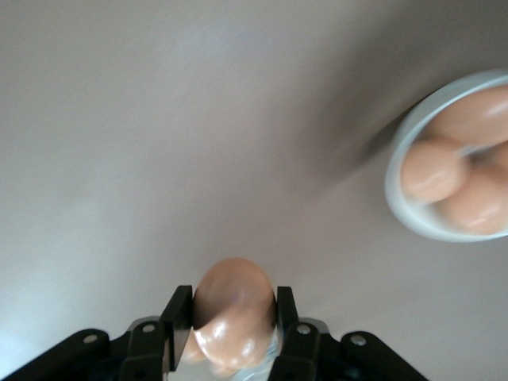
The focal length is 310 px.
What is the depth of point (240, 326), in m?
0.140
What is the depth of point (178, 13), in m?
0.209
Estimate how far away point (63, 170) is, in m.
0.309
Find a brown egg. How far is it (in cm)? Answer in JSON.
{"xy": [475, 121], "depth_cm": 17.6}
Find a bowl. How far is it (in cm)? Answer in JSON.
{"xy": [421, 217], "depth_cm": 22.2}
